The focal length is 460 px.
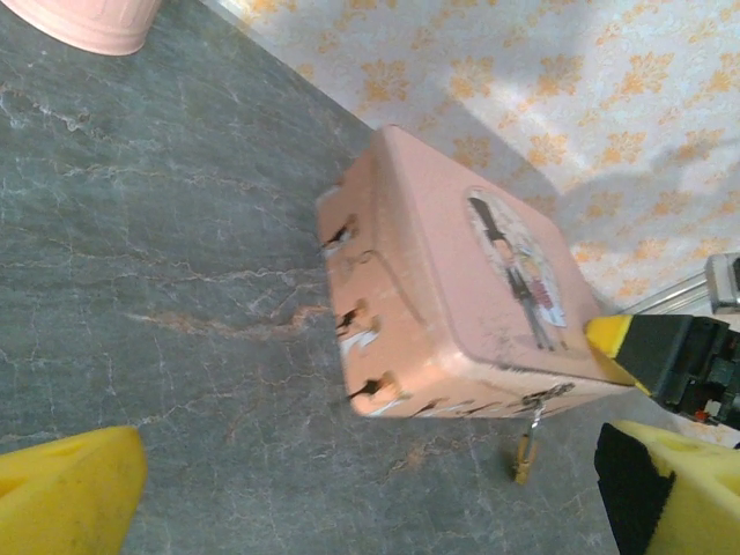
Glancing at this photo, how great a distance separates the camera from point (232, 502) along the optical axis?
0.653ft

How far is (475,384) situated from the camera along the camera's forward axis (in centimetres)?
25.5

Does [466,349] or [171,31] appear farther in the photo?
[171,31]

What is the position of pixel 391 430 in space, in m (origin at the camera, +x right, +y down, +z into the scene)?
(0.017, 0.095, 0.284)

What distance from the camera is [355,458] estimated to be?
0.254 meters

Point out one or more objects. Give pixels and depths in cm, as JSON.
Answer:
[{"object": "padlock", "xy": [526, 446], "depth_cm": 35.9}]

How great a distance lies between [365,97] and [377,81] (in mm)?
21

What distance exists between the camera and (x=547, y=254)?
0.381m

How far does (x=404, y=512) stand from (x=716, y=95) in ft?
1.853

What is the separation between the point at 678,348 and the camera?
0.995 ft

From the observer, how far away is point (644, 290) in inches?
30.80

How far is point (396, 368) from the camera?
0.251 m

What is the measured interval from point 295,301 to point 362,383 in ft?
0.216

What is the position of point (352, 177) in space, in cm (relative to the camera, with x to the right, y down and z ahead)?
(-0.9, -7.1, 31.9)

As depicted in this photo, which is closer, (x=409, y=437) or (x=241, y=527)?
(x=241, y=527)

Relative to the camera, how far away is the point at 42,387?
17.4 cm

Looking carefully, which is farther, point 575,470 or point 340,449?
point 575,470

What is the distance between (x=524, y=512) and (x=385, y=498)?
13.7 centimetres
